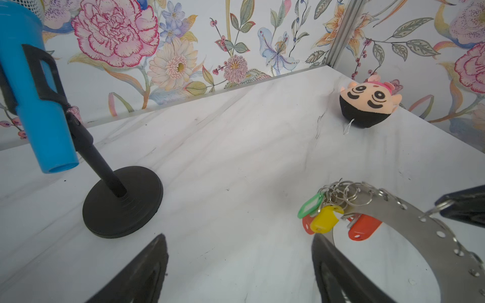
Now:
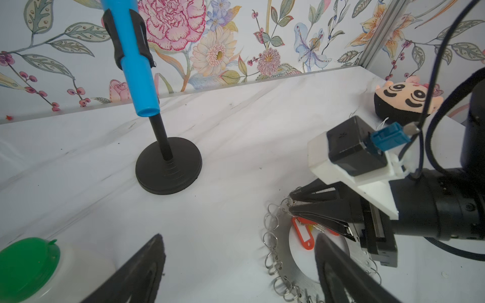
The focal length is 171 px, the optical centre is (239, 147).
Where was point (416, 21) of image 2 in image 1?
[373, 20]
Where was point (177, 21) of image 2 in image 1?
[126, 36]
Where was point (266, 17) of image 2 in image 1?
[226, 24]
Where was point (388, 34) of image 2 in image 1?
[350, 33]
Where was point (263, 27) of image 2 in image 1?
[225, 35]
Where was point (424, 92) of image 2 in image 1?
[384, 93]
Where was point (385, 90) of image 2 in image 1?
[348, 92]
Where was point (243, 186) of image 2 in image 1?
[209, 214]
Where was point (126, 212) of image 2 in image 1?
[71, 267]
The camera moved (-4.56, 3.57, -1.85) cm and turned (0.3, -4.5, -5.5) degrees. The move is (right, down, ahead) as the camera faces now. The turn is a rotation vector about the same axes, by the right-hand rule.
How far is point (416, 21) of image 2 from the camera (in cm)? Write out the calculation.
Match in image 1: (373, 20)
Lens distortion: small, but non-square pixels can throw off triangulation
Depth: about 57.7 cm
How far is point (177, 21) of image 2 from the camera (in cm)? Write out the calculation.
Match in image 1: (126, 36)
Lens distortion: small, but non-square pixels can throw off triangulation
Depth: about 40.6 cm
